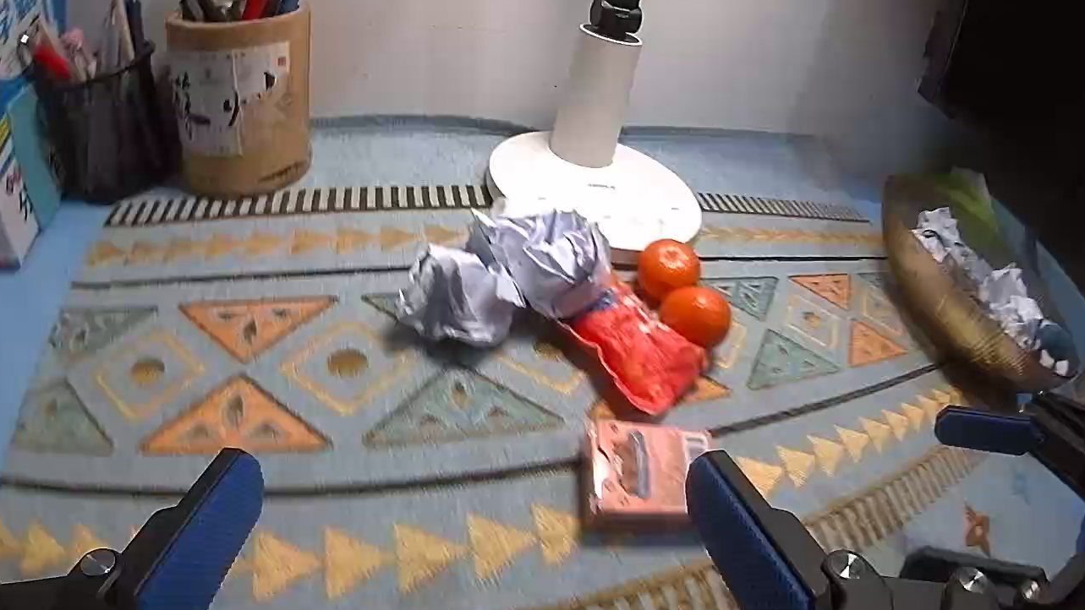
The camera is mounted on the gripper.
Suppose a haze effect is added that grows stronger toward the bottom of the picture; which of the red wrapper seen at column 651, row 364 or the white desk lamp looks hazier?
The red wrapper
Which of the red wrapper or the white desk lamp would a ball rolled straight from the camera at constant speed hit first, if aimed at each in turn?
The red wrapper
